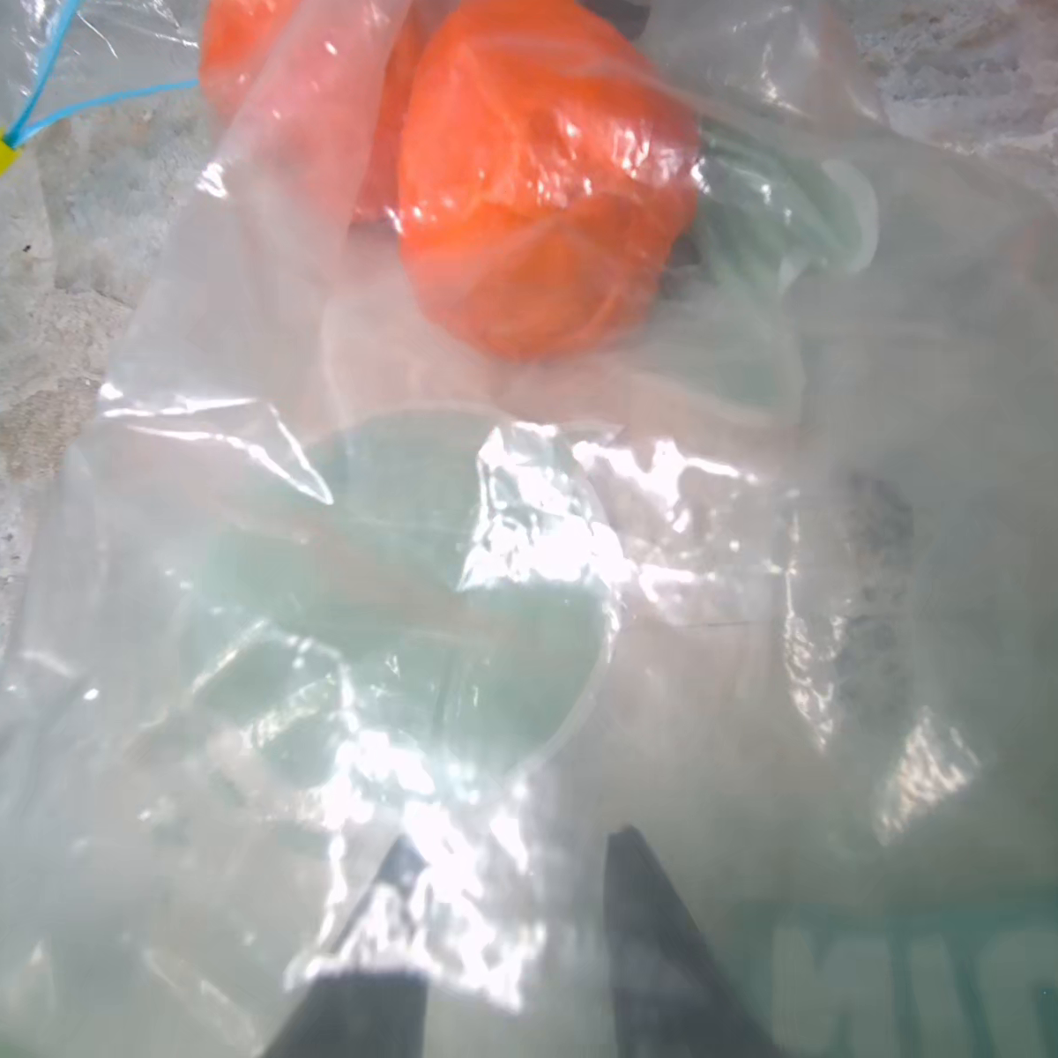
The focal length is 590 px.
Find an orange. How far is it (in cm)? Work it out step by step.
Position in the image: (551, 148)
Opposite edges: (399, 179), (695, 179)
Span in pixels = 695 - 399 = 296 px
Actual span: about 6.7 cm
Depth = focal length * actual span / span in pixels = 590 * 6.7 / 296 = 13.4 cm
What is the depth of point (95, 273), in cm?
21.9
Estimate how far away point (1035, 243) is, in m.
0.159
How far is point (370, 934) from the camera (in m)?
0.071
